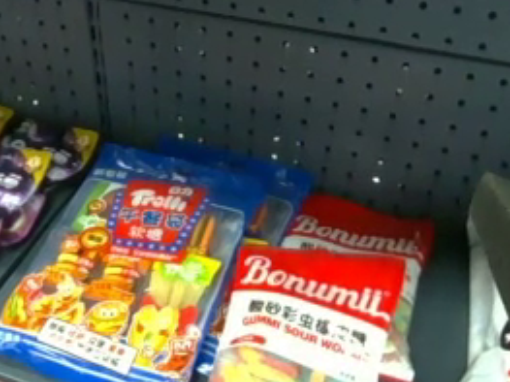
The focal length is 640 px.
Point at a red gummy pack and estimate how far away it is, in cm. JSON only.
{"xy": [315, 299], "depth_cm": 47.0}
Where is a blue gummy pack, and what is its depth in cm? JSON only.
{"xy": [107, 313], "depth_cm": 47.6}
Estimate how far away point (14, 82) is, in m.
0.698
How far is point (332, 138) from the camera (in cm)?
59.3
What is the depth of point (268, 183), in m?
0.611
